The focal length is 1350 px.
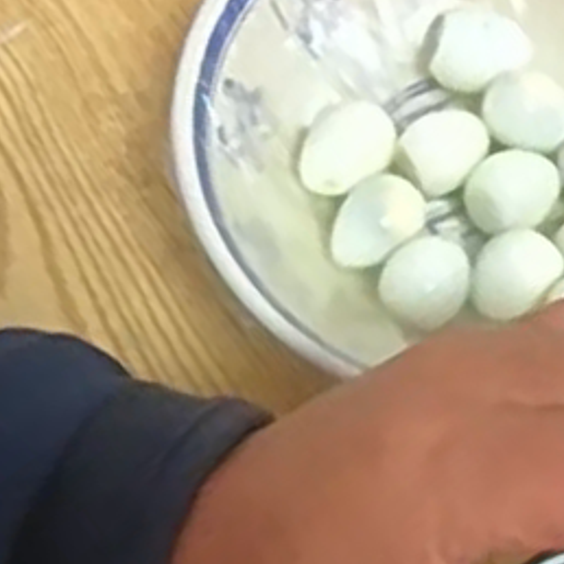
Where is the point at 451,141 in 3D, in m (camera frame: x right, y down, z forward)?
(0.048, -0.040, 0.393)

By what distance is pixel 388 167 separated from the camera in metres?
0.394

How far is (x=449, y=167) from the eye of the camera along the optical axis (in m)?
0.392

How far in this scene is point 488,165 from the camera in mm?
388

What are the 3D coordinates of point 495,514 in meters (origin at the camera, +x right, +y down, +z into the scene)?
(0.035, 0.038, 0.222)

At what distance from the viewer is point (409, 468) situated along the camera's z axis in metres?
0.228

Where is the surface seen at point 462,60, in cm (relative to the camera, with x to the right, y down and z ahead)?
(5.3, -6.4, 40.5)

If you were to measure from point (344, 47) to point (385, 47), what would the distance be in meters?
0.014

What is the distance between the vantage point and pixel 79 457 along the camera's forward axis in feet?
0.910

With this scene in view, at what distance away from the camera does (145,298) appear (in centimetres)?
40.5

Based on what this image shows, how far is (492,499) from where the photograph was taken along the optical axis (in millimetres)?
222

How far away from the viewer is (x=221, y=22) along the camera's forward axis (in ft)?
1.240

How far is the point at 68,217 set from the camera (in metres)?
0.417

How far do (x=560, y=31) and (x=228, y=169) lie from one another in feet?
0.371

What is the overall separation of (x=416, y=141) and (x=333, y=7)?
0.159 feet

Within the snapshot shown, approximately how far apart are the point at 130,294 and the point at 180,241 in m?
0.022

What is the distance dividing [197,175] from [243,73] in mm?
47

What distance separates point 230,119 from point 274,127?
21 millimetres
